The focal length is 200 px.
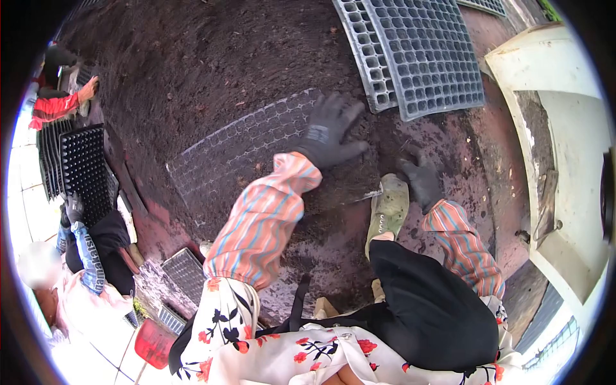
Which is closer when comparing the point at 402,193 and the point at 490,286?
the point at 490,286

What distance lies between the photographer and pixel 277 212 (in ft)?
1.009

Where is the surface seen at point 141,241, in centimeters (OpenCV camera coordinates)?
(-80.6, 20.9, 64.8)

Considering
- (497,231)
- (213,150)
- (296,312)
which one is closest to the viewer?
(296,312)

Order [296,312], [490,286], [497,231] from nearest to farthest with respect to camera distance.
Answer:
[490,286] → [296,312] → [497,231]

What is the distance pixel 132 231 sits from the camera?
2.012 feet

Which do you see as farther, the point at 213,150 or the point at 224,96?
the point at 213,150

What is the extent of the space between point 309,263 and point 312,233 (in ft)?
0.356

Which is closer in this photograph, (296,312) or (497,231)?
(296,312)

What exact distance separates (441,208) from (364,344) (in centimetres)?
25.2

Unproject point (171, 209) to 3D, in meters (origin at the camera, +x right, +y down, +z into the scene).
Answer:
(-0.489, 0.046, 0.556)

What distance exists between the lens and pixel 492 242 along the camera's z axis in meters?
0.477

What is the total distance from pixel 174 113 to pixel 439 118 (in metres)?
0.681

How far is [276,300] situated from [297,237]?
0.307 meters

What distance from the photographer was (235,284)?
22.2 centimetres

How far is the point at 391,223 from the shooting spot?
424 mm

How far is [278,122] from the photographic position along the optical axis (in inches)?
15.50

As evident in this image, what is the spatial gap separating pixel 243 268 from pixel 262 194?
0.121 m

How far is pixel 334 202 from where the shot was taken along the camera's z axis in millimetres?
444

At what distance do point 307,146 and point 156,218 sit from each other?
672 mm

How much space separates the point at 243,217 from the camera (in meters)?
0.273

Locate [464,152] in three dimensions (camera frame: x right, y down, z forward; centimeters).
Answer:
(40.0, -11.8, 40.6)

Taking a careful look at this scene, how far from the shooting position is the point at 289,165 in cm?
29.7
